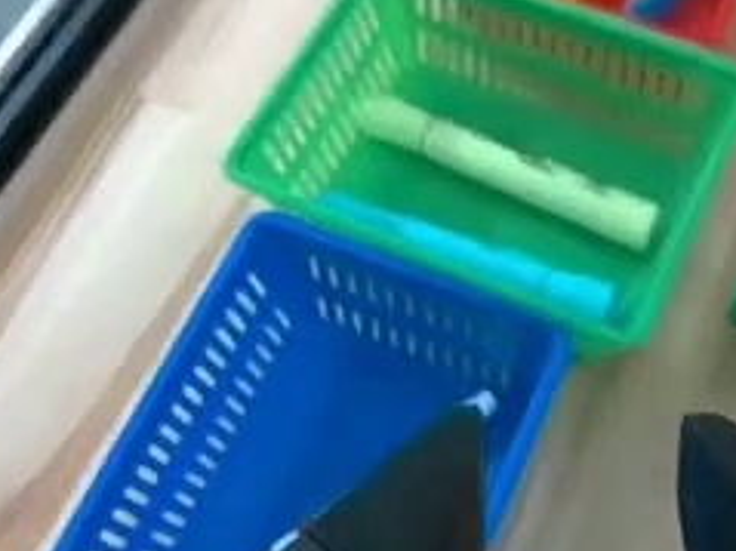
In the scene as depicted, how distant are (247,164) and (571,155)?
0.419 ft

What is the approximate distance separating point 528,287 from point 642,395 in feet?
0.185

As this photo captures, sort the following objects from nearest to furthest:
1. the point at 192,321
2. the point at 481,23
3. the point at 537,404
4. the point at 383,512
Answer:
the point at 383,512 → the point at 537,404 → the point at 192,321 → the point at 481,23

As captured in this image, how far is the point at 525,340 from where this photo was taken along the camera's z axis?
0.318 m

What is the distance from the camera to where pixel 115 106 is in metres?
0.439

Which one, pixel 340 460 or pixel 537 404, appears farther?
pixel 340 460

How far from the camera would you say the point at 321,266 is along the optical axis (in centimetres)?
34.0

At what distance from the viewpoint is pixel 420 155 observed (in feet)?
1.316

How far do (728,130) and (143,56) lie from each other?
25.4 cm

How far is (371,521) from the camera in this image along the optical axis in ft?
0.250

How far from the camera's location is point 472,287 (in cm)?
31.2

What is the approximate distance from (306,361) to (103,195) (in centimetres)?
11.6

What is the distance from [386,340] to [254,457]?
0.202 feet

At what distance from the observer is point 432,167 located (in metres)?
0.399

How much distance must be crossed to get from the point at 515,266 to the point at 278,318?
0.284ft

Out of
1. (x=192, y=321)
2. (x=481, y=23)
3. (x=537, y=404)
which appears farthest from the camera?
(x=481, y=23)

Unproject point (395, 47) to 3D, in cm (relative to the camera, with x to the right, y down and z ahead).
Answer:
(1.2, -9.2, 40.8)

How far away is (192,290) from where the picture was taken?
0.395 m

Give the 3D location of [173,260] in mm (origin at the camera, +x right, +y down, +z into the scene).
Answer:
(-73, -6, 402)

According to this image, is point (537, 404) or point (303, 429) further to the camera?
point (303, 429)

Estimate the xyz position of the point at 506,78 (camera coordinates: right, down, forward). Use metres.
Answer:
(0.056, -0.079, 0.397)

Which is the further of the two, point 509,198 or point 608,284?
point 509,198

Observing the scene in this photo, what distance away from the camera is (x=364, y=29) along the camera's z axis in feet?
1.267
